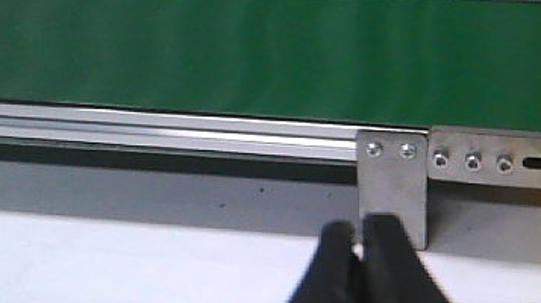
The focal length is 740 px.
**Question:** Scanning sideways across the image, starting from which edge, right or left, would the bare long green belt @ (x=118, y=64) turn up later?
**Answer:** right

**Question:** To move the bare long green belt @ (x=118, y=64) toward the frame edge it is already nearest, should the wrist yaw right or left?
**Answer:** right

